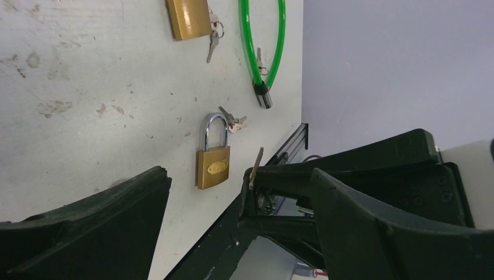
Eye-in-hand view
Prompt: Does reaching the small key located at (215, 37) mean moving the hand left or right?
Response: Left

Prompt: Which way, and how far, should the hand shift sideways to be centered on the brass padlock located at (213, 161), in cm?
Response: 4.0 centimeters left

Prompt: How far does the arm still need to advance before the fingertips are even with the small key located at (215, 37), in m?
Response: About 0.233 meters

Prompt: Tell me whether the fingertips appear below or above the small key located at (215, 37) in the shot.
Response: Below

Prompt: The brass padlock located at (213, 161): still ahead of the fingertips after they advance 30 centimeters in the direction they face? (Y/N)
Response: N

